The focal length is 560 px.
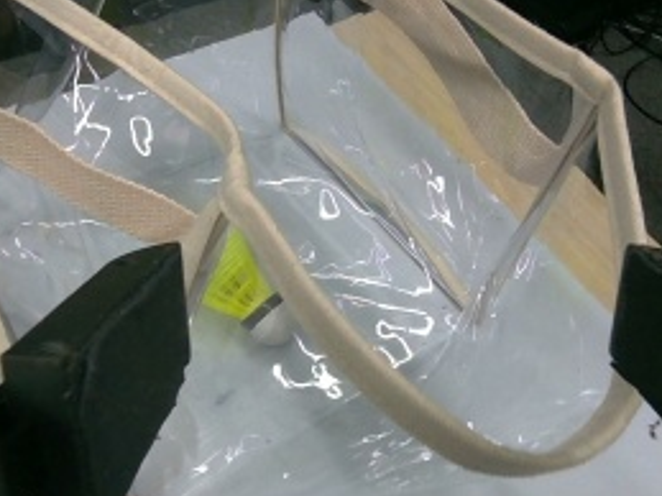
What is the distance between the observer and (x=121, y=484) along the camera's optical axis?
7.4 cm

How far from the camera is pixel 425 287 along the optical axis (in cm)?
35.2

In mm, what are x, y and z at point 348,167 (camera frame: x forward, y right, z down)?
(397, 13, -58)

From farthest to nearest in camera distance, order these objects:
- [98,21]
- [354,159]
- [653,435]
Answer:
[354,159]
[653,435]
[98,21]

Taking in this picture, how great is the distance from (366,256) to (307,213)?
0.165 feet

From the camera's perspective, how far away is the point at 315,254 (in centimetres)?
35.8

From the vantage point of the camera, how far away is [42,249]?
1.116ft

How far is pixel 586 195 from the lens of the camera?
0.420 m

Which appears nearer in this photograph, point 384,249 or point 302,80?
point 384,249

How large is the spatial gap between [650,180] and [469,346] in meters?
1.150

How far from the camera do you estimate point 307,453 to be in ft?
0.964

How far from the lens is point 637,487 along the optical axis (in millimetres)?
295

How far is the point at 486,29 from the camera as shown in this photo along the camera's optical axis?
0.592ft

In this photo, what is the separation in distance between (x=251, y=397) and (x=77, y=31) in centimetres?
19.9

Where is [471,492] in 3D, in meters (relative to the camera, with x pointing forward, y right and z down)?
(0.288, 0.074, 0.128)

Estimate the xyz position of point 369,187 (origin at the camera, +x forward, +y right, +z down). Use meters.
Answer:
(0.388, 0.027, -0.042)

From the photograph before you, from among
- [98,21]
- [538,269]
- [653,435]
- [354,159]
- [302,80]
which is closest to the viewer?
[98,21]

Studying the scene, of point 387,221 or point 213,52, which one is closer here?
point 387,221

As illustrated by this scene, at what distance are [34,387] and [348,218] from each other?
0.317m

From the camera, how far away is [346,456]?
29.4 cm

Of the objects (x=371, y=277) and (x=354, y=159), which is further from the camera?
(x=354, y=159)

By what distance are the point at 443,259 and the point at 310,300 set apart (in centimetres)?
25.2

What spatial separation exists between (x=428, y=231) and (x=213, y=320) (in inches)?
5.97
